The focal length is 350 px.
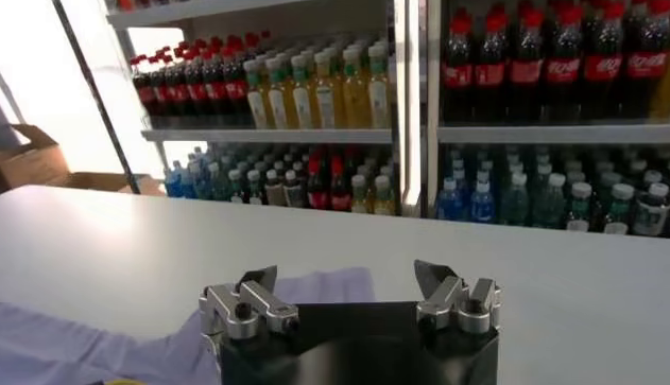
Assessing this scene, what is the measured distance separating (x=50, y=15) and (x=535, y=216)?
2.497 m

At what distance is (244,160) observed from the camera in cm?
126.2

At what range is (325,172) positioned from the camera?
1060 millimetres

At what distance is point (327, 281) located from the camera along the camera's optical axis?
0.336m

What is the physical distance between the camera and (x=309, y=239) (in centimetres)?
40.1

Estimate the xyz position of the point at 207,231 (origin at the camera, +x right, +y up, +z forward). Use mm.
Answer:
(-161, -50, 445)

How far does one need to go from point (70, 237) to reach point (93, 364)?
0.265 meters

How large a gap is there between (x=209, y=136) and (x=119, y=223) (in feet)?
2.165

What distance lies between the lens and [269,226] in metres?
0.435

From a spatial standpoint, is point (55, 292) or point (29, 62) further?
point (29, 62)

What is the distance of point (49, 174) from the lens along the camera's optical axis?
7.563ft

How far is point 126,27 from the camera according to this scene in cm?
107.4

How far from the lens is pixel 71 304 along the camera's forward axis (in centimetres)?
35.8

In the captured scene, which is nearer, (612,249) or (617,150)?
(612,249)

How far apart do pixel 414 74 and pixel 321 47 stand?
1.317 feet

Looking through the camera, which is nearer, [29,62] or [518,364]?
[518,364]

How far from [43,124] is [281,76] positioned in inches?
91.77

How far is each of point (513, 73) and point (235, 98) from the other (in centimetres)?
73.6

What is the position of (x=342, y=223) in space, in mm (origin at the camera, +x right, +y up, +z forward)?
(9, -37, 420)

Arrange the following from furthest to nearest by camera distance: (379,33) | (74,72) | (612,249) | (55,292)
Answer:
(74,72), (379,33), (55,292), (612,249)

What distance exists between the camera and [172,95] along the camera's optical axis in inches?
43.67

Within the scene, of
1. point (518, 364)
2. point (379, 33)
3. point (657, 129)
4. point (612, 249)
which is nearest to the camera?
point (518, 364)

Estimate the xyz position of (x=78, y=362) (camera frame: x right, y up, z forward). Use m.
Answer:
(-0.214, -0.141, 0.291)
